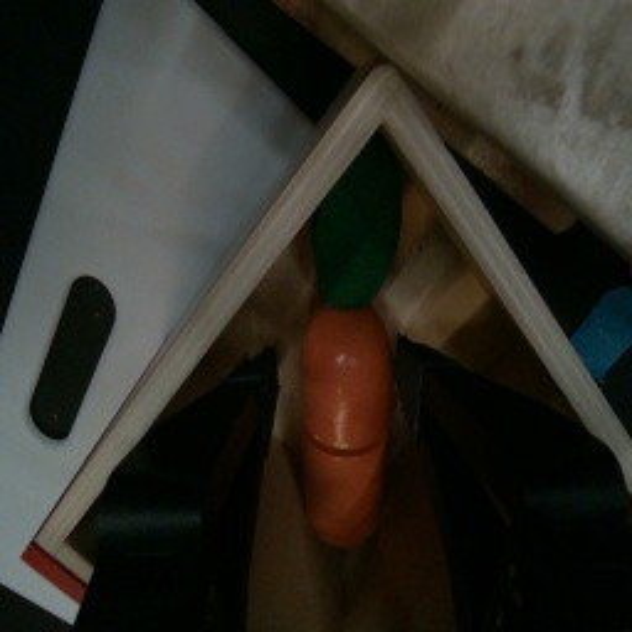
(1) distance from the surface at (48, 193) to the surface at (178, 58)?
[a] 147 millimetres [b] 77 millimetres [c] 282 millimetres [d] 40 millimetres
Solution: b
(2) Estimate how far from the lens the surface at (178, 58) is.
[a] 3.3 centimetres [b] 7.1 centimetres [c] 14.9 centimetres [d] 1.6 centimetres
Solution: c
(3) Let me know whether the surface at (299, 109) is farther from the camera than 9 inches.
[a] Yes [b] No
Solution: b
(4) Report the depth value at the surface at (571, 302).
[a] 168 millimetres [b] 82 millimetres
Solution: a
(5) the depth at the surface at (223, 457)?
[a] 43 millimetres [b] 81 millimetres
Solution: b
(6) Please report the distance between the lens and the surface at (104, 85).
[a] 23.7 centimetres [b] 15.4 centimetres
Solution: b
